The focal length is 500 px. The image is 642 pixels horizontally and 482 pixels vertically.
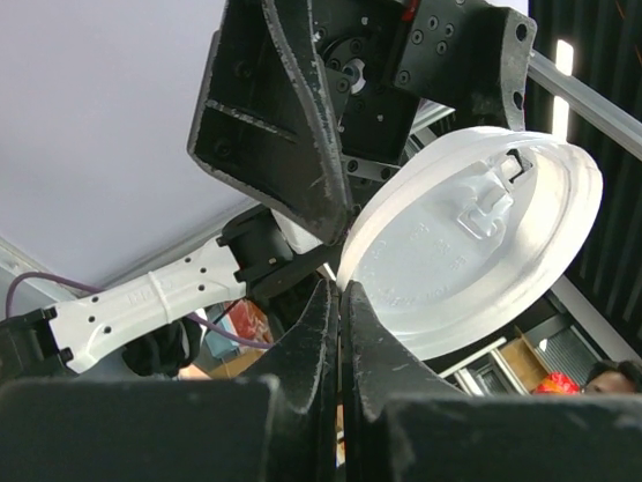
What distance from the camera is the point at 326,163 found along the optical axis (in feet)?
0.481

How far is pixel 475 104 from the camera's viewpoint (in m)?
0.229

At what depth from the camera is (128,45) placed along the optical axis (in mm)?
653

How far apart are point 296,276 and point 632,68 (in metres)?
3.741

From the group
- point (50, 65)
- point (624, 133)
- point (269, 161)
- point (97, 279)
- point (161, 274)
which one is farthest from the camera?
point (97, 279)

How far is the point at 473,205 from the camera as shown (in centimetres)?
16.3

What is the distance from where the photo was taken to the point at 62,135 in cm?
70.6

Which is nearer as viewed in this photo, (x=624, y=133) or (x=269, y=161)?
(x=269, y=161)

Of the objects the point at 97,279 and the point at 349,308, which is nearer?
the point at 349,308

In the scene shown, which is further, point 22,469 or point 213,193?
point 213,193

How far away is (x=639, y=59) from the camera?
10.667ft

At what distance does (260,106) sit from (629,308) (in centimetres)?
480.2

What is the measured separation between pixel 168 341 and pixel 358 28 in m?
0.869

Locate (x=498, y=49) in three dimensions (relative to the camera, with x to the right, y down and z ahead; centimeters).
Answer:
(8.0, -8.7, 22.0)

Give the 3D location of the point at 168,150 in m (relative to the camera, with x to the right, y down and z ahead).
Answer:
(-0.239, -0.142, 0.788)

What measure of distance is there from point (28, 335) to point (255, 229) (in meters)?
0.249

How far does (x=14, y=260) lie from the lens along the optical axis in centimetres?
78.3

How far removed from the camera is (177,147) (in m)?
0.790

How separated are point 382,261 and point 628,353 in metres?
4.695

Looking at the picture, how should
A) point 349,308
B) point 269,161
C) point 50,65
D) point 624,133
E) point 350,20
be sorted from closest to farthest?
point 349,308, point 269,161, point 350,20, point 50,65, point 624,133

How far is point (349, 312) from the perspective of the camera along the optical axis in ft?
0.380

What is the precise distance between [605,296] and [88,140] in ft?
14.962

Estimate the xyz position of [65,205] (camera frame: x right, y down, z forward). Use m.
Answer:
(-0.397, -0.056, 0.787)
